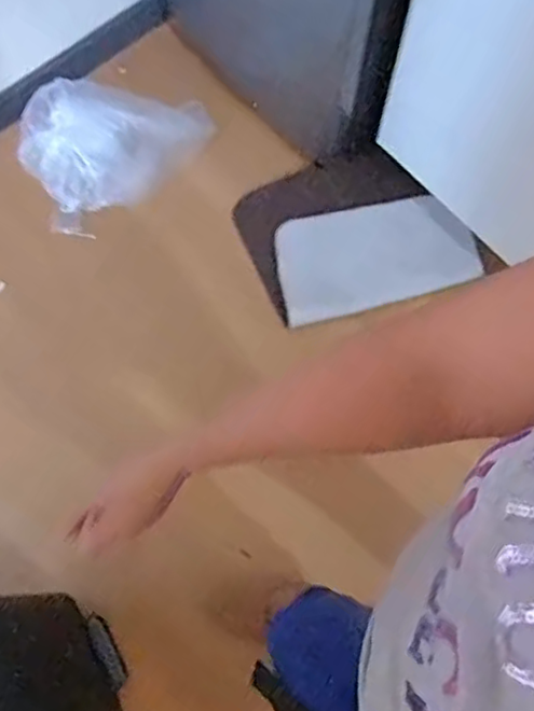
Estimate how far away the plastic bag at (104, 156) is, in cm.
143.7
